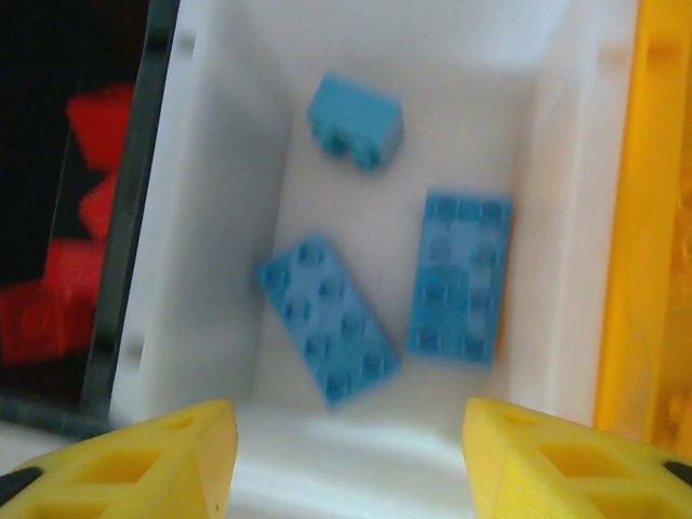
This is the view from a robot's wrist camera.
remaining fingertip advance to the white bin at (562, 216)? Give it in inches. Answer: Around 1.3 inches
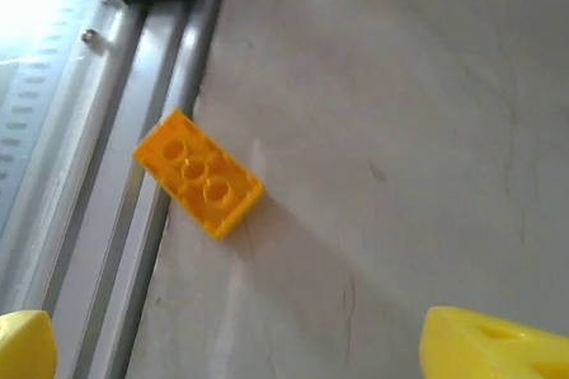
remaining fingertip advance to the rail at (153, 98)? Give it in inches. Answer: Around 7.8 inches
